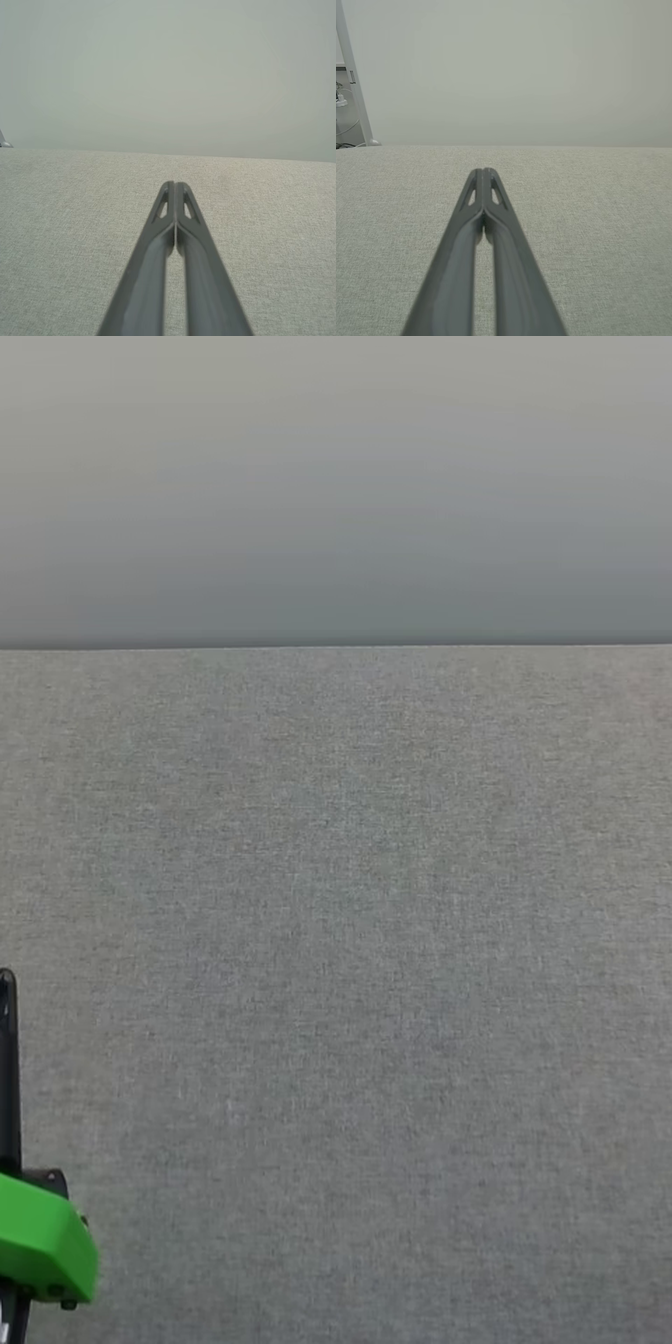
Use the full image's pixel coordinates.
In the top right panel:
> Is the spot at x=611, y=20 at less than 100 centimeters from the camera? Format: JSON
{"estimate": true}
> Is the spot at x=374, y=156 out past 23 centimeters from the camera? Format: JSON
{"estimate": true}
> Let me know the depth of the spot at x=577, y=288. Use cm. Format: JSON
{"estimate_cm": 22.9}
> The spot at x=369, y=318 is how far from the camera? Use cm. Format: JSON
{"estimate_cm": 18.7}
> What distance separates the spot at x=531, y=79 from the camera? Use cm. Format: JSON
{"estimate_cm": 62.4}
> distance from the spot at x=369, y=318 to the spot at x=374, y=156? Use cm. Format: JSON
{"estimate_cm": 29.4}
